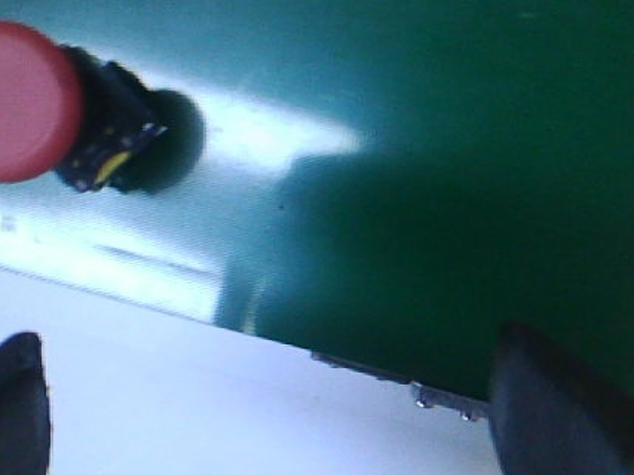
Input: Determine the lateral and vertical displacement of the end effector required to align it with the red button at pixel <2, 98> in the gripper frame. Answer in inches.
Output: It's 2.7 inches to the left and 1.1 inches up.
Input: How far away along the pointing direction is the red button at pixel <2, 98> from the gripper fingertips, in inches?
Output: 3.0 inches ahead.
